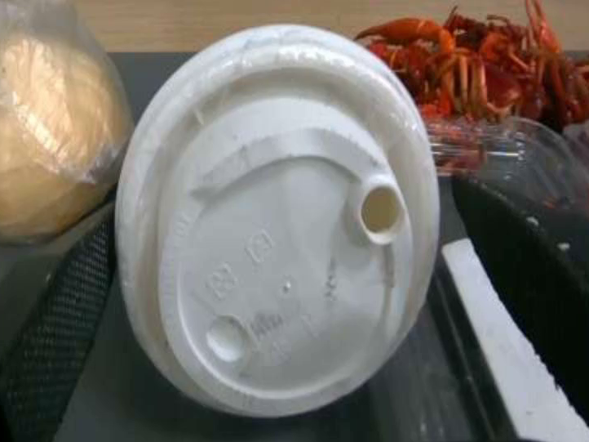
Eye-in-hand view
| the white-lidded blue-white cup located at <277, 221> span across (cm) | 8 |
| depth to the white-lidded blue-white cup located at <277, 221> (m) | 0.09 |
